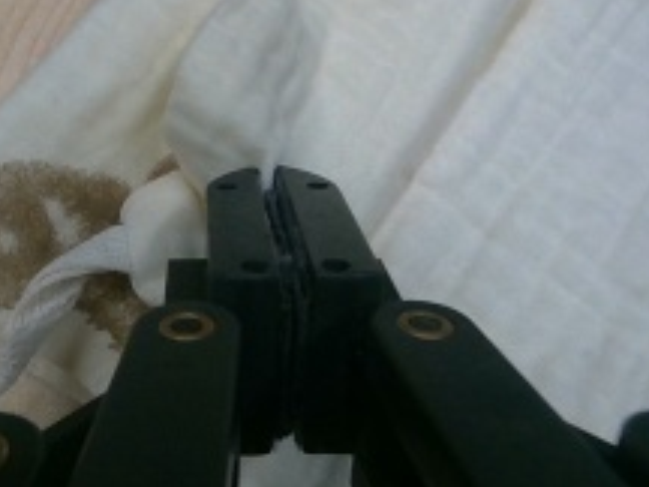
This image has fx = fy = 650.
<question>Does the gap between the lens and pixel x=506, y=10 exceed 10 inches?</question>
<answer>No</answer>
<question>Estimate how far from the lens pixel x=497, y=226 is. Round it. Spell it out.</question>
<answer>Five inches</answer>
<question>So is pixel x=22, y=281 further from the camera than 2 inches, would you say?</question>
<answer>Yes</answer>
